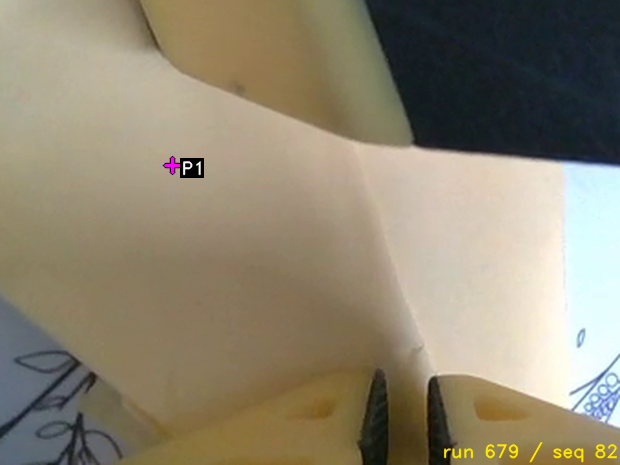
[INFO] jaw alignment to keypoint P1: 2.8 centimeters left, 3.3 centimeters up.
